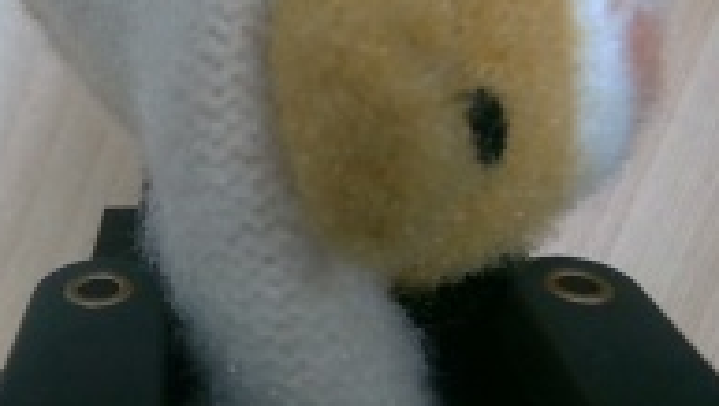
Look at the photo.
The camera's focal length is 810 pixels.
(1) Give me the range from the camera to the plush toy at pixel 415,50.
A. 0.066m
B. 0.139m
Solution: A
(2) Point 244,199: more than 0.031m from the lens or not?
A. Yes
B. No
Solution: A
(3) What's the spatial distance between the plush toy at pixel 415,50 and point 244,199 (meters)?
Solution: 0.019m
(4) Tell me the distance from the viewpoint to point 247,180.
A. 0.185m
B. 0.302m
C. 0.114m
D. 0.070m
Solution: D
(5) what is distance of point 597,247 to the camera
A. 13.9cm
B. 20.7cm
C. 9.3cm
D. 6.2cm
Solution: B
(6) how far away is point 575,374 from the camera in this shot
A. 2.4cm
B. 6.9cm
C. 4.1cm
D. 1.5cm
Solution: B
